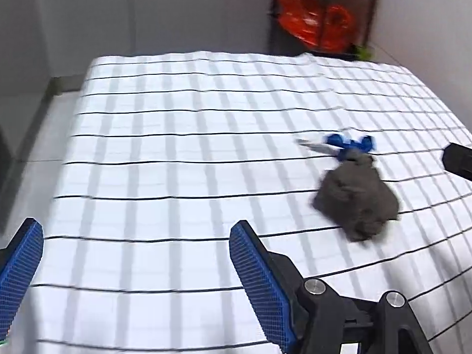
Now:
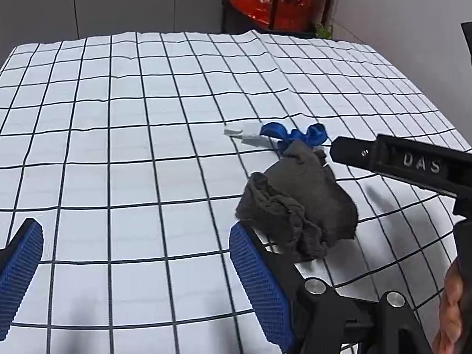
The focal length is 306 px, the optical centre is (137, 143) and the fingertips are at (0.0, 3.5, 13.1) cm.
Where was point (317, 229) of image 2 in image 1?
[372, 212]
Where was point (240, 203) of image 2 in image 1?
[315, 194]
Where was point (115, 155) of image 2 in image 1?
[210, 156]
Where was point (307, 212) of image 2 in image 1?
[367, 198]
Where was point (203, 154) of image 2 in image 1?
[280, 157]
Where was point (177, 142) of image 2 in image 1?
[259, 147]
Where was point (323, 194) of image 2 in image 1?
[375, 187]
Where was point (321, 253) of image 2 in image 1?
[375, 231]
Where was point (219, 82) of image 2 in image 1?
[285, 99]
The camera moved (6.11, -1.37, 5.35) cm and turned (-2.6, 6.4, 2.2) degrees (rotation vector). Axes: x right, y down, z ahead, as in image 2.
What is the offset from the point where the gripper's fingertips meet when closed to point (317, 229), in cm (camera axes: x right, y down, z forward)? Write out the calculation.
Match in image 1: (372, 212)
Lens distortion: too large to triangulate
Estimated depth ≈ 16.8 cm
Right of the camera ≈ 11.6 cm
Down from the camera ≈ 5.6 cm
Offset = (right, down, depth) − fingertips = (11.6, 5.6, 16.8) − (0.0, 3.5, 13.1) = (11.6, 2.1, 3.7) cm
Between the fingers? no
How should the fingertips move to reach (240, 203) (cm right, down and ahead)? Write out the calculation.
Match in image 1: (315, 194)
Lens distortion: too large to triangulate
Estimated depth ≈ 21.2 cm
Right of the camera ≈ 7.5 cm
Down from the camera ≈ 4.4 cm
Offset = (right, down, depth) − fingertips = (7.5, 4.4, 21.2) − (0.0, 3.5, 13.1) = (7.5, 0.9, 8.1) cm
Between the fingers? no
